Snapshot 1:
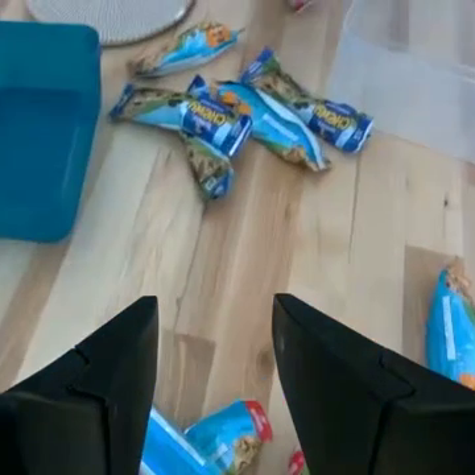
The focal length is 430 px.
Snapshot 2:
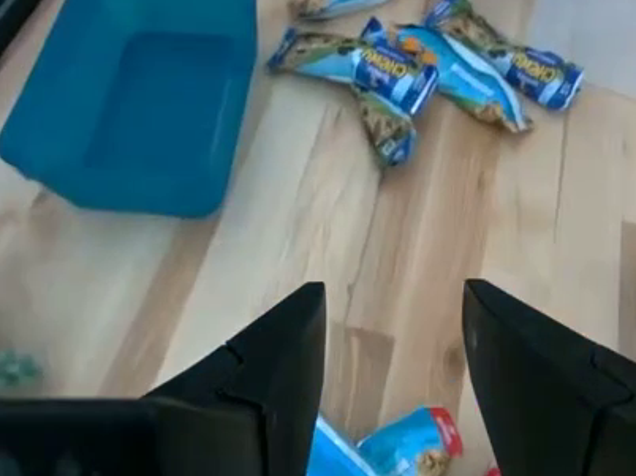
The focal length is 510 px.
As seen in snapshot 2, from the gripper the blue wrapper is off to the right.
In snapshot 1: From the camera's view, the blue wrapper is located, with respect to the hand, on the right.
